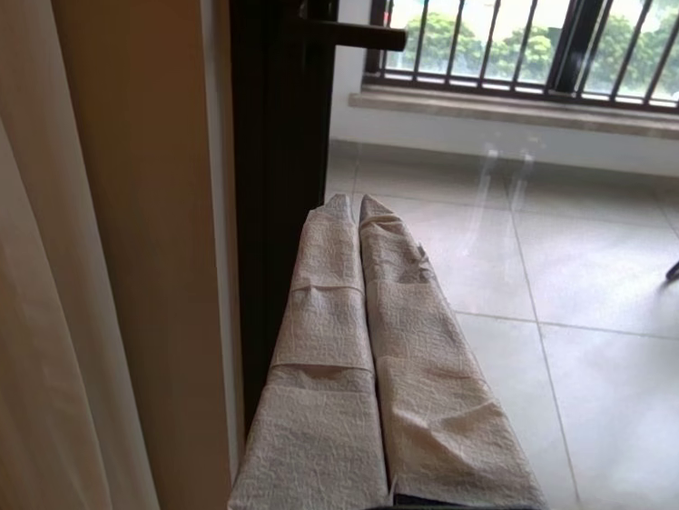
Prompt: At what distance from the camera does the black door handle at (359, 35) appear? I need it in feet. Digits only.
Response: 1.7

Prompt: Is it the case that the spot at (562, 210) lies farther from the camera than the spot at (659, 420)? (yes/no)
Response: yes

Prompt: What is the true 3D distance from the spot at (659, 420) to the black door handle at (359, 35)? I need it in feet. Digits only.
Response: 4.4

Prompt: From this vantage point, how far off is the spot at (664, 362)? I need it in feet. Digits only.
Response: 5.3

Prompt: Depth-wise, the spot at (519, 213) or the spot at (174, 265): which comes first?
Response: spot at (174, 265)

